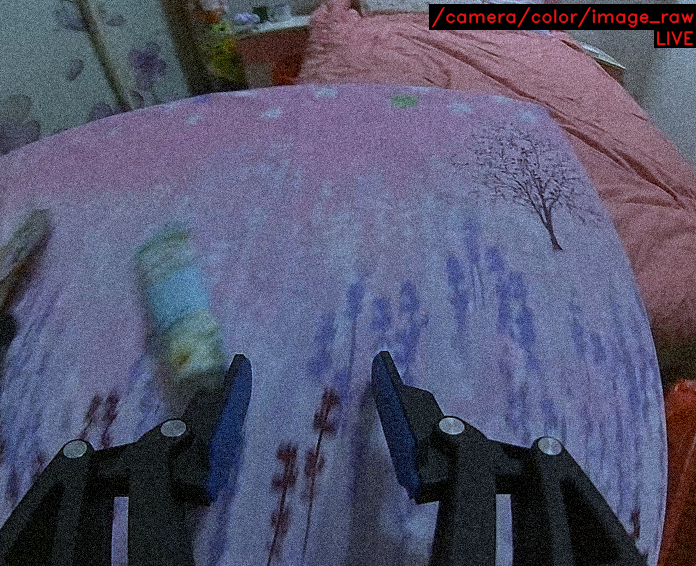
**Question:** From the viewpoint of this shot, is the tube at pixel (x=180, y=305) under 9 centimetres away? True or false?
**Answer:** False

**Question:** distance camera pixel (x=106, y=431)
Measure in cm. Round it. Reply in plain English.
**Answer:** Pixel (x=106, y=431) is at a depth of 11 centimetres.

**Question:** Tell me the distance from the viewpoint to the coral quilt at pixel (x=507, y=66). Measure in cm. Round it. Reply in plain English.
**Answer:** The coral quilt at pixel (x=507, y=66) has a depth from the camera of 97 centimetres.

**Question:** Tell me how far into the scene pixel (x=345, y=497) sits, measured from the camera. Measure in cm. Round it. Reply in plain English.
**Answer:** The camera sees pixel (x=345, y=497) at a depth of 11 centimetres.

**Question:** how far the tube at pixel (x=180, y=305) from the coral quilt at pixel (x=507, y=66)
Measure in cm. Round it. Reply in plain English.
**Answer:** Going straight from the tube at pixel (x=180, y=305) to the coral quilt at pixel (x=507, y=66) covers 133 centimetres.

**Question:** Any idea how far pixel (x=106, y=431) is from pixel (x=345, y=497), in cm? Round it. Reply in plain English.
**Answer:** The vector from pixel (x=106, y=431) to pixel (x=345, y=497) has a length of 11 centimetres.

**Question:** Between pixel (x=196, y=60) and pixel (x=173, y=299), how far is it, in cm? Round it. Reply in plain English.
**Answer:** The distance separating pixel (x=173, y=299) and pixel (x=196, y=60) is roughly 234 centimetres.

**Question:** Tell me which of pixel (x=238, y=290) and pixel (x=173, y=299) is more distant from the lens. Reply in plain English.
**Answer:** Of pixel (x=238, y=290) and pixel (x=173, y=299), the more remote from the camera is pixel (x=238, y=290).

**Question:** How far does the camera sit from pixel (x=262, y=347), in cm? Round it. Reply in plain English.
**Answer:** From where the picture was taken, pixel (x=262, y=347) is about 14 centimetres away.

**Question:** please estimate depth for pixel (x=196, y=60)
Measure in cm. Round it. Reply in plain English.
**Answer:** Relative to the camera, pixel (x=196, y=60) sits at a depth of 173 centimetres.

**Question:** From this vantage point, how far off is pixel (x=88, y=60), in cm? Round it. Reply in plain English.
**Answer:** Pixel (x=88, y=60) is at a depth of 89 centimetres.

